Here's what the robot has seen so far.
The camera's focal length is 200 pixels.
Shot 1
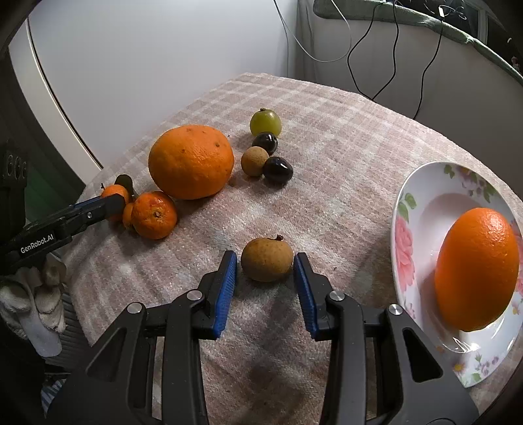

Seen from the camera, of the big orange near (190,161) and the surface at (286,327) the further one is the big orange near (190,161).
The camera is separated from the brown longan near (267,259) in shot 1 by 11.0 centimetres.
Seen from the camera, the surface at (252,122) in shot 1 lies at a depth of 20.1 centimetres.
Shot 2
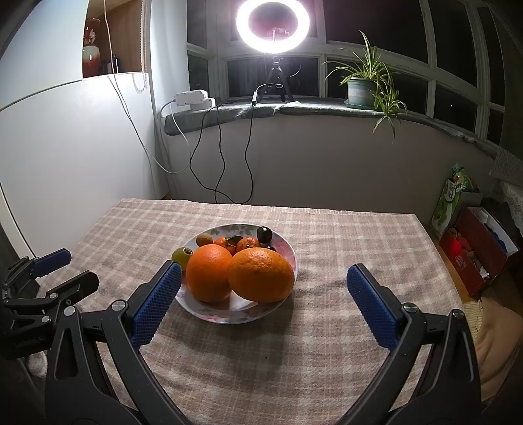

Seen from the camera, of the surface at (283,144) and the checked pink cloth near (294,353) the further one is the surface at (283,144).
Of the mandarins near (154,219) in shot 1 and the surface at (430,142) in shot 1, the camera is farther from the surface at (430,142) in shot 1.
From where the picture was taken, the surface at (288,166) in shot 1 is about 16.3 centimetres away.
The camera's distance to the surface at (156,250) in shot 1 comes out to 14.7 centimetres.
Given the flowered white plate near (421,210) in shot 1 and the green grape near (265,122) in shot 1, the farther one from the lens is the green grape.
